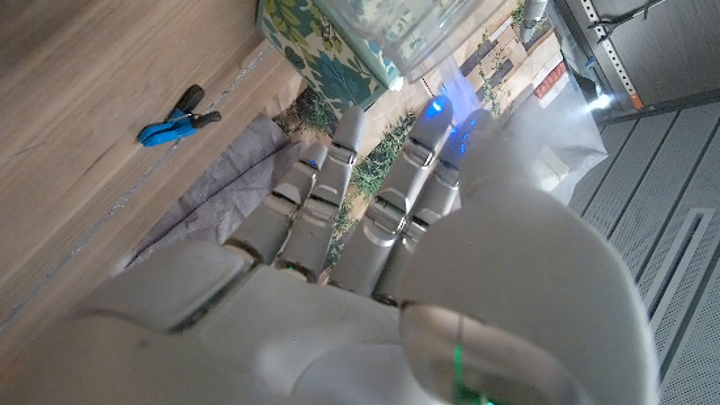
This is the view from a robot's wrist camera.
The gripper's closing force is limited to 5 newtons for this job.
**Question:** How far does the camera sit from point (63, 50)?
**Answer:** around 15.0 centimeters

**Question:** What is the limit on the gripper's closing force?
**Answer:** 5 newtons

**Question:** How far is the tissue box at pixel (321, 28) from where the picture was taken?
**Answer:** around 24.6 centimeters

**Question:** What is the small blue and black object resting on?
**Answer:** The brown wood-look surface

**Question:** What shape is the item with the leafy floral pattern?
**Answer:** It is box-shaped, with flat sides and straight edges.

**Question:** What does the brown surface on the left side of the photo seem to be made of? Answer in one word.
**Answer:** Wood

